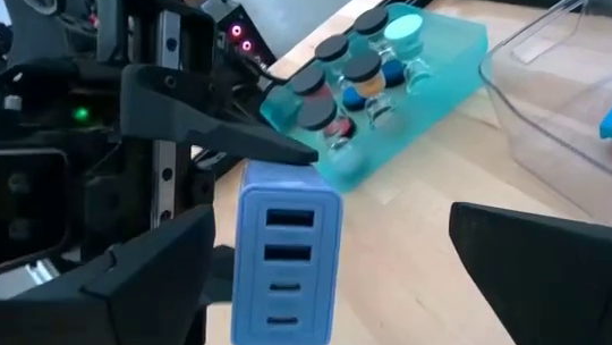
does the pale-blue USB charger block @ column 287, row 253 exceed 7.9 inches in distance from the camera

no

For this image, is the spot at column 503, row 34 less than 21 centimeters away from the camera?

no

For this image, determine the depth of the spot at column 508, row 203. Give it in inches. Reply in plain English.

The z-distance from the camera to the spot at column 508, row 203 is 13.4 inches.

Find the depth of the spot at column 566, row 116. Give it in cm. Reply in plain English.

The spot at column 566, row 116 has a depth from the camera of 36.5 centimeters.

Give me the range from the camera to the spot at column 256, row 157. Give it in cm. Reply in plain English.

The spot at column 256, row 157 is at a depth of 13.8 centimeters.

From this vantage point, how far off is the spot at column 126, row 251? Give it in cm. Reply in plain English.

The spot at column 126, row 251 has a depth from the camera of 7.5 centimeters.

